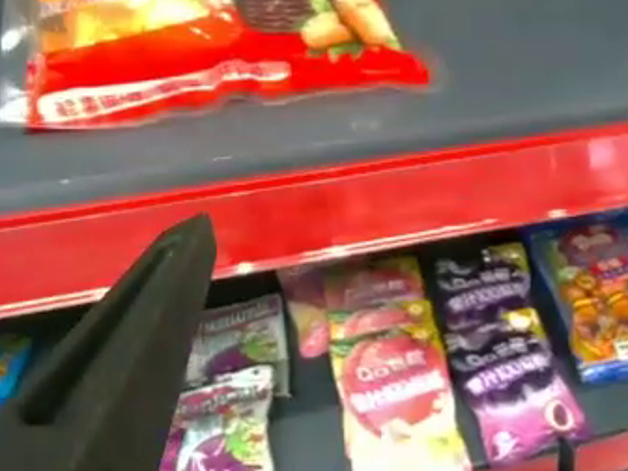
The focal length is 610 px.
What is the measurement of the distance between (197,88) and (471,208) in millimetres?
134

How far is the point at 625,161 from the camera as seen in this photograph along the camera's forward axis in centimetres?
27.0

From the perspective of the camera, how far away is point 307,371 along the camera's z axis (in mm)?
661

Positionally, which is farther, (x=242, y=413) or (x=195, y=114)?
(x=242, y=413)

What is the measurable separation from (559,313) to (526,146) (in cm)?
43.7

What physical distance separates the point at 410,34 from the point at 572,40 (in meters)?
0.087

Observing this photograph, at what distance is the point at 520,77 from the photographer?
11.45 inches

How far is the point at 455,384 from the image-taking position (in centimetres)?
62.5

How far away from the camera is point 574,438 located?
573mm

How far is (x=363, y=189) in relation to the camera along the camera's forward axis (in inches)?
10.32

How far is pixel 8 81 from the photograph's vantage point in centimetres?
30.0

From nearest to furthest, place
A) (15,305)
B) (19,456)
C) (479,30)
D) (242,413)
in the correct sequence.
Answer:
(19,456) → (15,305) → (479,30) → (242,413)

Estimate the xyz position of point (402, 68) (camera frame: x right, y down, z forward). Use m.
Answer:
(0.043, -0.078, 0.290)

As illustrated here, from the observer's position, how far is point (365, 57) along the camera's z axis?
0.290m

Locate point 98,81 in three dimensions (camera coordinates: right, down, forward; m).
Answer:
(-0.091, -0.066, 0.286)

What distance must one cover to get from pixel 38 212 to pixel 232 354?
0.442m

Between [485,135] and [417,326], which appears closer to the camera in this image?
[485,135]

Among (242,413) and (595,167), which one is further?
(242,413)

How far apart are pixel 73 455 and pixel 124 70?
0.234 m

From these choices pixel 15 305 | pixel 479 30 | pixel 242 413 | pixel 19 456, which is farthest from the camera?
pixel 242 413

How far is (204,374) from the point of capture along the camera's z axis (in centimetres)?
65.9

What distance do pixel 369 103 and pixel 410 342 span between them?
0.390 metres

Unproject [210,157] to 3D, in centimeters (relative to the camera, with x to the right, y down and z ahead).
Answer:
(-4.1, -3.1, 26.3)
